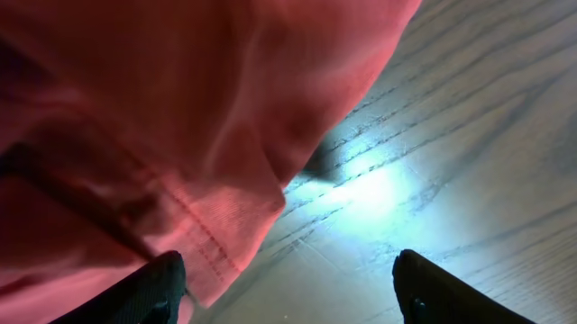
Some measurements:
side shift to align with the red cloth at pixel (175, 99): Left by 34 mm.
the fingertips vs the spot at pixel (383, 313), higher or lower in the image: Higher.
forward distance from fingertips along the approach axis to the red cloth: 16 mm.
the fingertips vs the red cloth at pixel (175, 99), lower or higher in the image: Lower.
